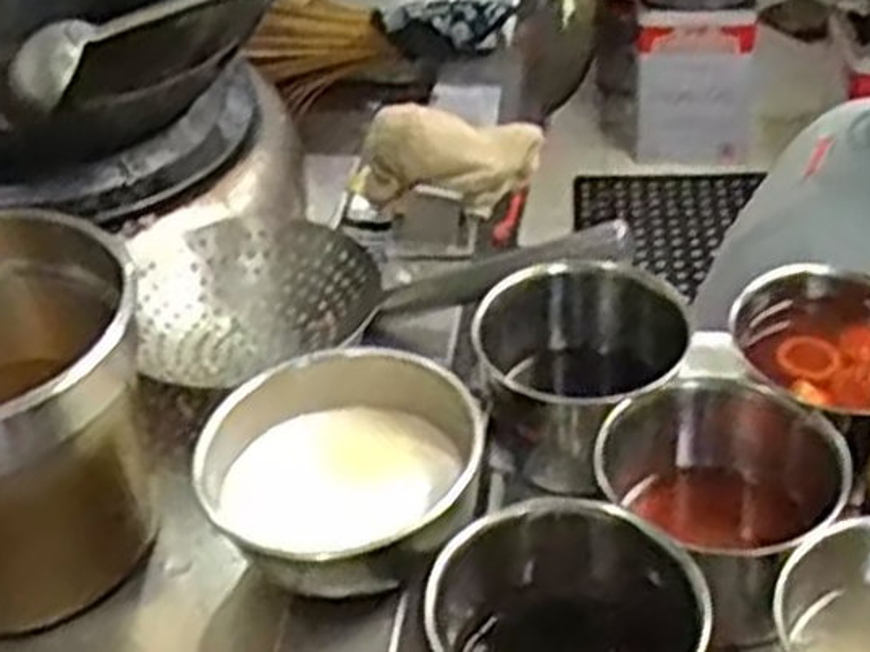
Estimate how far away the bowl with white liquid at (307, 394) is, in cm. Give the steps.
Edges: (191, 472), (479, 472)
True span ≈ 19.6 cm
Span in pixels = 479 − 191 = 288 px
Focal length ≈ 1250 px
Distance from the camera = focal length × true span ÷ span in pixels = 1250 × 19.6 ÷ 288 = 85.1 cm
